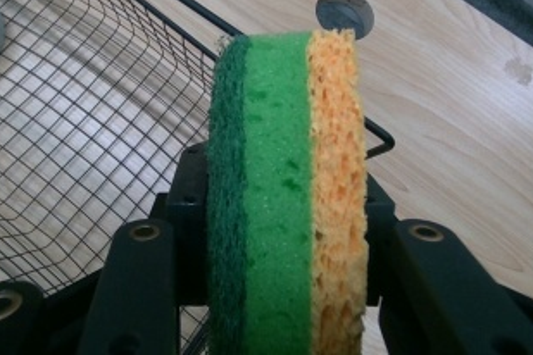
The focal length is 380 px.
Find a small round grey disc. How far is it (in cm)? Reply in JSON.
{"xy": [344, 11], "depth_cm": 31.1}
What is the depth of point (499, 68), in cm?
30.6
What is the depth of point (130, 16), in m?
0.274
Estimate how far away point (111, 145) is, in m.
0.248
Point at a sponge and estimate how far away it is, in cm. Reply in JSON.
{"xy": [287, 192], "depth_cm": 6.7}
